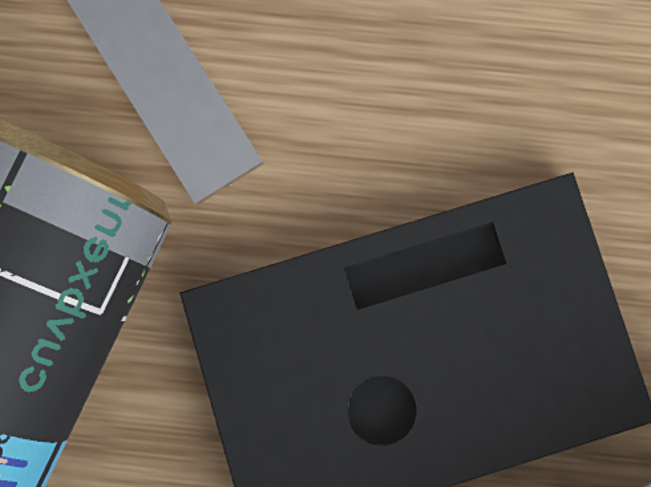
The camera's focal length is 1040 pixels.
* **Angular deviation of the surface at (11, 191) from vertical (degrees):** 79
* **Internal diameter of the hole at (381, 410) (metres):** 0.019
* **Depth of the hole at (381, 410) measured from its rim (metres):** 0.008
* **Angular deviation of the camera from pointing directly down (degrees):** 9
